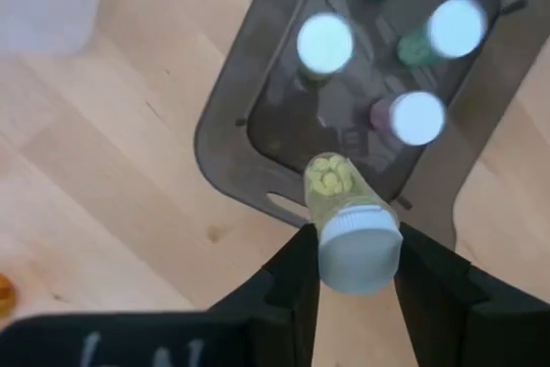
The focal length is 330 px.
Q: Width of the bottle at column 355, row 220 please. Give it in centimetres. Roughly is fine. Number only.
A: 2
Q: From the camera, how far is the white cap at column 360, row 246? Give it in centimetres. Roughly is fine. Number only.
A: 9
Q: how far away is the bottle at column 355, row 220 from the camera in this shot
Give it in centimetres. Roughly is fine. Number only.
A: 9
